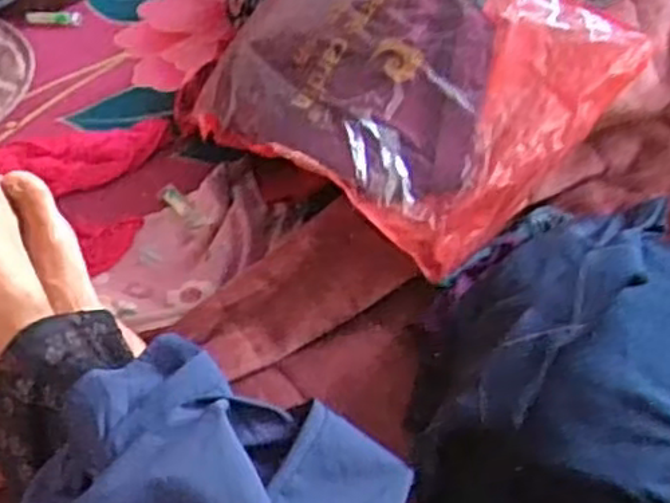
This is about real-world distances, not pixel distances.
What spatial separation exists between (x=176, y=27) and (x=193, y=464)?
0.734 meters

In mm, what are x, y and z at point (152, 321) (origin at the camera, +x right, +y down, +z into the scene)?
(-163, 62, 780)

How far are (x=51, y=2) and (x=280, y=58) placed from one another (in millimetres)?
457

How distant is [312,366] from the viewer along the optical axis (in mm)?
773

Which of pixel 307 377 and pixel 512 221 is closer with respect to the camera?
pixel 307 377

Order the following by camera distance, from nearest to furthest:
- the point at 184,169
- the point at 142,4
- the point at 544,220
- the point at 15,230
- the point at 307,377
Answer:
the point at 15,230, the point at 307,377, the point at 544,220, the point at 184,169, the point at 142,4

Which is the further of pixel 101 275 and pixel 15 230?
pixel 101 275

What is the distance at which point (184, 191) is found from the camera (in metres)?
0.921

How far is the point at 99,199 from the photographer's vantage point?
3.010 ft

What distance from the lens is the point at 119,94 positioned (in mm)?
1044

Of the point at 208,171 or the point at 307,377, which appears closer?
the point at 307,377

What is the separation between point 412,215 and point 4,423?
379 mm

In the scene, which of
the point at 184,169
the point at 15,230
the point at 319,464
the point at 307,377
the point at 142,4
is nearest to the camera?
the point at 319,464

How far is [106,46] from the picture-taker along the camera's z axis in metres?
1.101

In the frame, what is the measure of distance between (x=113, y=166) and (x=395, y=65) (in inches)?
13.07

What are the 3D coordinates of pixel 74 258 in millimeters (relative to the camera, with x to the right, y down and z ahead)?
(-209, 5, 696)

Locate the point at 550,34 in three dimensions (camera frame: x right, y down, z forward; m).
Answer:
(0.193, -0.197, 0.839)

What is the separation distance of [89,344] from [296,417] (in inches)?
6.82

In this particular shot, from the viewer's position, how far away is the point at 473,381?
0.648 meters

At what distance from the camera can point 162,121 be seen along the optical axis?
1.005 m

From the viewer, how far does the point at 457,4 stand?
2.739ft

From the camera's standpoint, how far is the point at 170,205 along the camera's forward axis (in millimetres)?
904

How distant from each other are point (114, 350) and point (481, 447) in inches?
11.03
